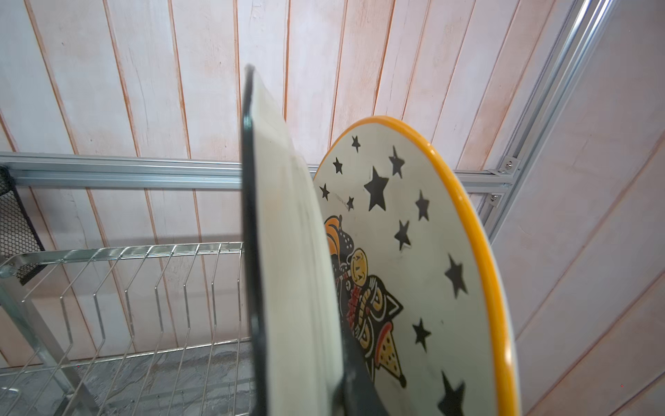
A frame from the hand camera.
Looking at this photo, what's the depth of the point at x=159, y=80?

about 30.6 cm

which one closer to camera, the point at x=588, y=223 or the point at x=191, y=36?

the point at x=191, y=36

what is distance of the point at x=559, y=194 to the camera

about 39.7 cm

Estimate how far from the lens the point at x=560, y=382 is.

about 39.1 cm

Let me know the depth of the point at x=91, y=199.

about 35.0 cm

